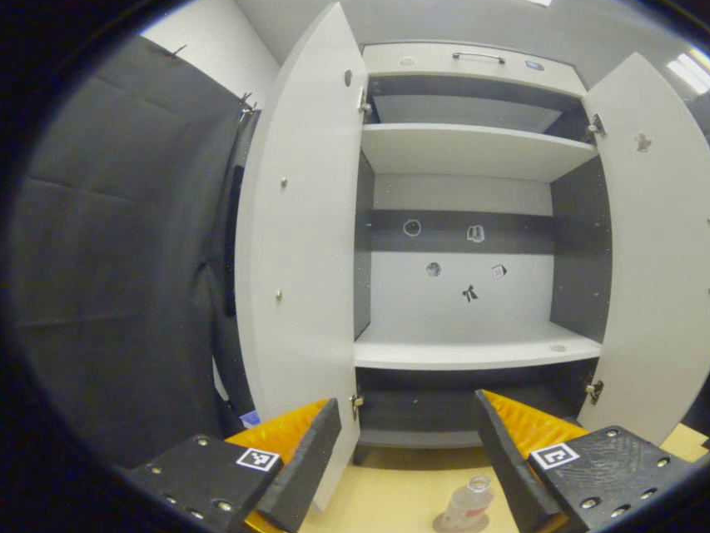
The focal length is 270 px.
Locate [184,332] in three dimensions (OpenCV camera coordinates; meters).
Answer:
(-0.590, 0.247, 0.744)

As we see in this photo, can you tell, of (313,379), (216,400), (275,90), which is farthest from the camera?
(216,400)

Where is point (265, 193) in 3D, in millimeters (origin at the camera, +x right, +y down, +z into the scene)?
(-66, -59, 179)

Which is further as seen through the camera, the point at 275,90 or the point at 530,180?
the point at 530,180

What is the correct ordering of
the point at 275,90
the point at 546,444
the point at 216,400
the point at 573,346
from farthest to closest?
1. the point at 216,400
2. the point at 573,346
3. the point at 275,90
4. the point at 546,444

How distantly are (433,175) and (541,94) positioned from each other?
389 millimetres

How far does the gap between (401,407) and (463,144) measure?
0.692 meters

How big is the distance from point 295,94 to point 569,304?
2.345 ft

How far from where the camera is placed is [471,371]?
0.628 m

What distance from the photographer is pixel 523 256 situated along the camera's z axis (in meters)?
0.615

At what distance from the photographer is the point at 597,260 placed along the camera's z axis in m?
0.380

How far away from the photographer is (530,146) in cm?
40.2

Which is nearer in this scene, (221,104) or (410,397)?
(410,397)

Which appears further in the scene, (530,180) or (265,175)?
(530,180)

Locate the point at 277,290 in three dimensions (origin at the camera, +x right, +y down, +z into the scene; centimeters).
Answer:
(-6.2, 2.1, 20.3)

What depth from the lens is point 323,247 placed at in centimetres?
29.8

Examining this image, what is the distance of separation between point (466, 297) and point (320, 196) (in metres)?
0.537

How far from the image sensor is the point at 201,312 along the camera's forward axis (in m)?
0.832

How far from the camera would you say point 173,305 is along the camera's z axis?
2.382ft

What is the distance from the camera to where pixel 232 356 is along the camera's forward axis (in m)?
0.877

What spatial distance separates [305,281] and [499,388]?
2.120 ft

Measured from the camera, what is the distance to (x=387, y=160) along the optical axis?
59.5 cm

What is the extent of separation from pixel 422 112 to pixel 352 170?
0.389 m
